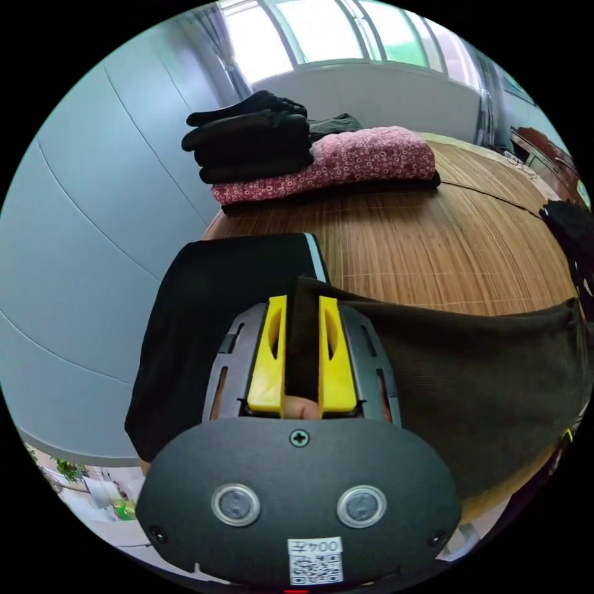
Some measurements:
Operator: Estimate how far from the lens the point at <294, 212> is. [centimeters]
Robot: 38 cm
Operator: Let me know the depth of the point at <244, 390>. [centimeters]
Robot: 6 cm
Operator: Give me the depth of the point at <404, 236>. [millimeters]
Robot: 273 mm
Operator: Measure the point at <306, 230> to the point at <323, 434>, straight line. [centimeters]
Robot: 35 cm
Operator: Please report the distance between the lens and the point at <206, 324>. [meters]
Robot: 0.19 m
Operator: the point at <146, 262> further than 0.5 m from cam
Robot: yes
